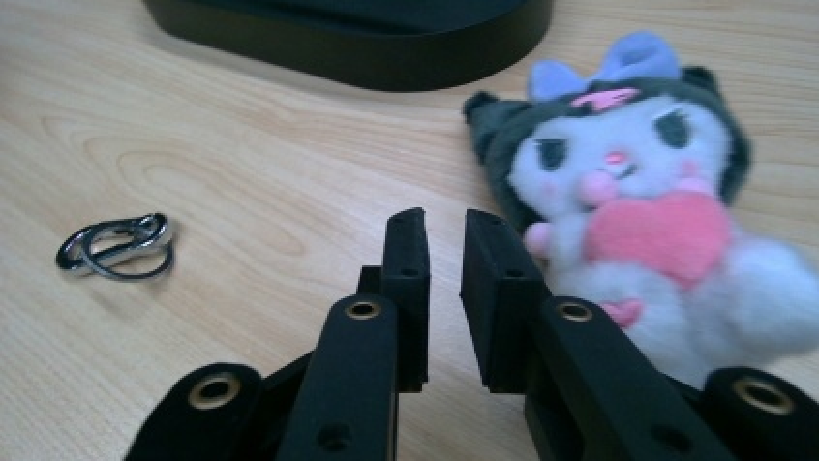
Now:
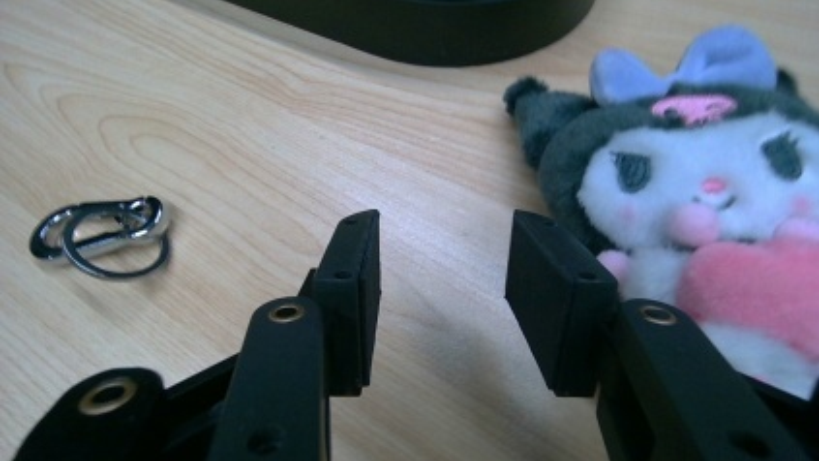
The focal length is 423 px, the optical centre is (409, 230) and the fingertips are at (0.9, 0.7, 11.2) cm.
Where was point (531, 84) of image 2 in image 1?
[483, 96]
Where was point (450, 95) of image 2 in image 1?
[419, 115]
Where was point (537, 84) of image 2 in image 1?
[488, 96]
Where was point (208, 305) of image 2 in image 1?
[204, 301]
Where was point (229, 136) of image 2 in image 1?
[227, 162]
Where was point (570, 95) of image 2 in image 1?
[513, 102]
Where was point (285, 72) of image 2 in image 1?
[276, 106]
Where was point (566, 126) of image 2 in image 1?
[504, 125]
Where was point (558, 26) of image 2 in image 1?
[515, 49]
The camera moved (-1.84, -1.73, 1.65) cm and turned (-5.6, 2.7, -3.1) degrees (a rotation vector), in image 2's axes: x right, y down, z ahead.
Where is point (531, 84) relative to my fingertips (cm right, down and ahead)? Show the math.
In image 1: (483, 96)
Lens distortion: small
With the camera's turn undone = (483, 96) rotated by (5.6, -2.7, 3.1) degrees = (473, 54)
Disparity in x = 473 - 531 = -58 px
Pixels from centre = 473 - 409 = 64 px
Depth = (focal length * move right - pixels from centre * move ahead) / disparity = (423 * (-1.84) - 64 * 1.65) / (-58) = (-778.32 - 105.6) / (-58) = -883.92 / (-58) = 15.2 cm
Right of the camera = (x - centre x) * depth / focal length = (531 - 409) * 15.2 / 423 = 4.4 cm
Down from the camera = (y - centre y) * depth / focal length = (84 - 230) * 15.2 / 423 = -5.2 cm
From the fingertips = (right, down, depth) - fingertips = (4.4, -5.2, 15.2) - (0.9, 0.7, 11.2) = (3.5, -5.9, 4.0) cm
Would the fingertips close on that exact spot? no
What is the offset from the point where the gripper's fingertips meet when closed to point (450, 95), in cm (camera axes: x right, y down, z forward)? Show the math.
In image 1: (419, 115)
Lens distortion: small
With the camera's turn undone = (419, 115) rotated by (5.6, -2.7, 3.1) degrees = (407, 69)
Disparity in x = 407 - 450 = -43 px
Pixels from centre = 407 - 409 = -2 px
Depth = (focal length * move right - pixels from centre * move ahead) / disparity = (423 * (-1.84) - (-2) * 1.65) / (-43) = (-778.32 - (-3.3)) / (-43) = -775.02 / (-43) = 18.0 cm
Right of the camera = (x - centre x) * depth / focal length = (450 - 409) * 18.0 / 423 = 1.7 cm
Down from the camera = (y - centre y) * depth / focal length = (95 - 230) * 18.0 / 423 = -5.7 cm
From the fingertips = (right, down, depth) - fingertips = (1.7, -5.7, 18.0) - (0.9, 0.7, 11.2) = (0.8, -6.4, 6.8) cm
Would the fingertips close on that exact spot? no
